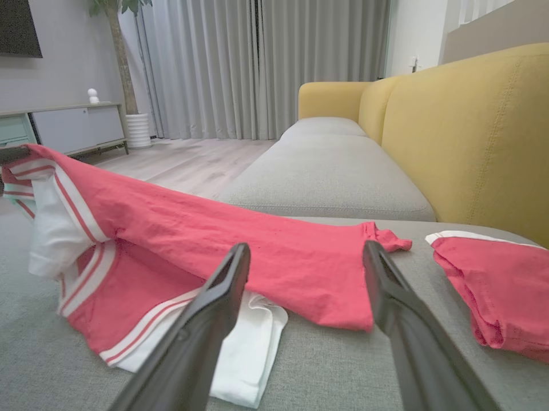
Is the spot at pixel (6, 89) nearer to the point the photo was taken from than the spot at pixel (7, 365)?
no

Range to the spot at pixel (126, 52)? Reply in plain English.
It's roughly 128.2 inches from the lens.

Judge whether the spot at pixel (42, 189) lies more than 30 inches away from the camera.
no

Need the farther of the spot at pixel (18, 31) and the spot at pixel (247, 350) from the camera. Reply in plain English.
That would be the spot at pixel (18, 31).

